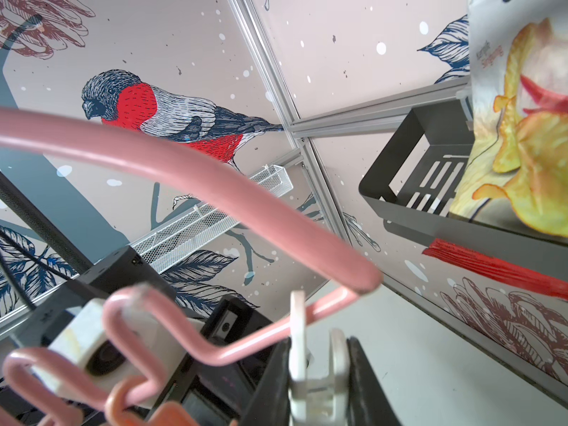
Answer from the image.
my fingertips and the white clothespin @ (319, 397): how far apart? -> 2.0cm
